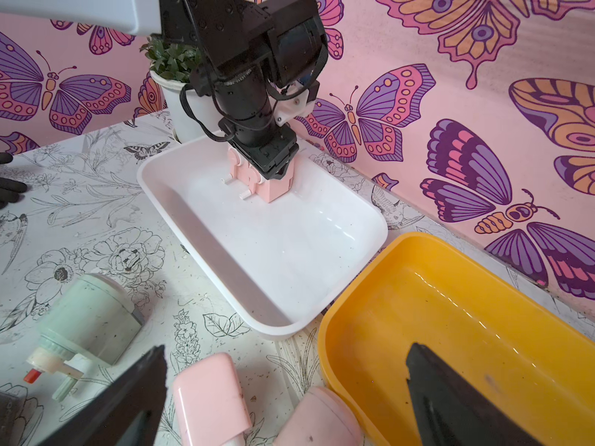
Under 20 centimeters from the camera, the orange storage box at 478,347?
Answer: no
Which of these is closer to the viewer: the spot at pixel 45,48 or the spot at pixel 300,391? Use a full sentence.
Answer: Of the spot at pixel 300,391 and the spot at pixel 45,48, the one nearer the lens is the spot at pixel 300,391.
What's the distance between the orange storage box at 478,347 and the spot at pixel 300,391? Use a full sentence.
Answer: A string stretched from the orange storage box at 478,347 to the spot at pixel 300,391 would measure 24.2 centimeters.
